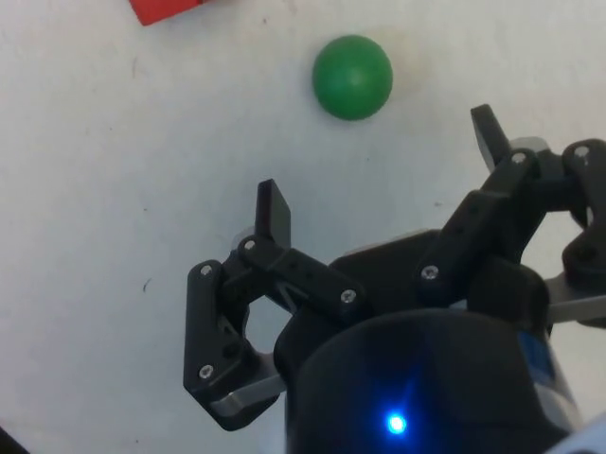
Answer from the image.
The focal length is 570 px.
gripper opening for the green ball at x=352, y=78 ... 0.042 m.
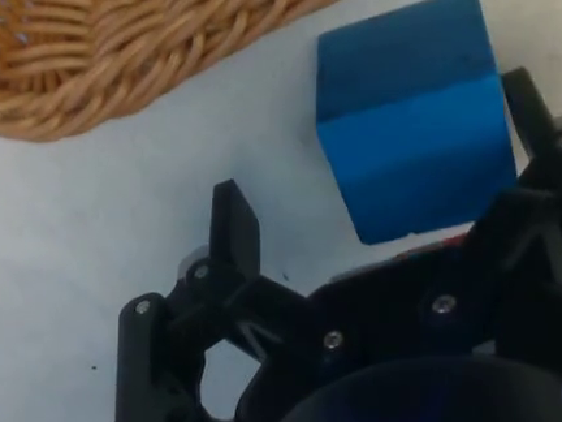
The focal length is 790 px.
gripper opening for the cube at x=416, y=113 ... 0.049 m.
